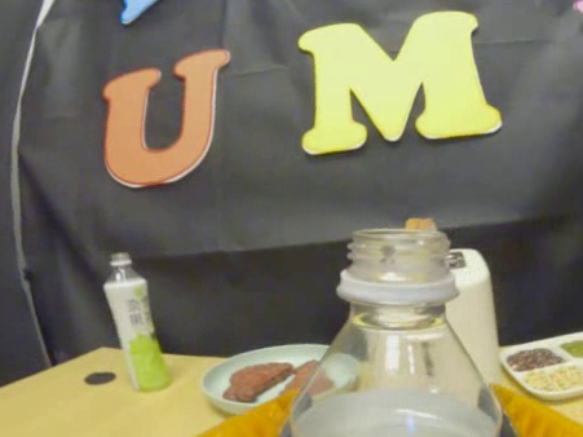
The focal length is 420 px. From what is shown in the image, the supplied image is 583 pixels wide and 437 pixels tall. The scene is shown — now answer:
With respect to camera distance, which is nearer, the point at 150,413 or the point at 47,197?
the point at 150,413

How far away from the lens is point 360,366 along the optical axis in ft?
0.338

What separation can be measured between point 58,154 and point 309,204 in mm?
614

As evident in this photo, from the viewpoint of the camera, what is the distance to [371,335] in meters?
0.105

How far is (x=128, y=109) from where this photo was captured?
804 millimetres

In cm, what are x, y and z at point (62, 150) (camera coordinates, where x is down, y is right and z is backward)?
(-17.3, -53.5, -83.0)

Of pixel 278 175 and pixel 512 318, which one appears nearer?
pixel 512 318

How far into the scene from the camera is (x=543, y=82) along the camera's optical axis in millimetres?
555

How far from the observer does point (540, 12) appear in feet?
1.855

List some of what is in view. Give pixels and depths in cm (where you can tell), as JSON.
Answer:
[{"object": "small capped bottle", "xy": [136, 323], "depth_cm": 50.9}, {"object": "white divided dish", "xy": [575, 361], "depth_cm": 35.7}, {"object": "white cup", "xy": [477, 310], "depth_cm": 30.6}, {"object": "uncapped clear bottle", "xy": [394, 427]}]

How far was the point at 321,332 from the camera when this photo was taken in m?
0.644

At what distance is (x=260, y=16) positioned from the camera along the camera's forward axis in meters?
0.738

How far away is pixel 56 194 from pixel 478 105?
874 millimetres

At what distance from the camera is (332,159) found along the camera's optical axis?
66.2 cm

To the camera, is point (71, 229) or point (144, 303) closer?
point (144, 303)

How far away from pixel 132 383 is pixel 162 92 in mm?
607

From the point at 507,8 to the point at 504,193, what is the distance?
1.328ft

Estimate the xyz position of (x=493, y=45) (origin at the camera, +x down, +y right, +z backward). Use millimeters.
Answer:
(-346, 322, -592)
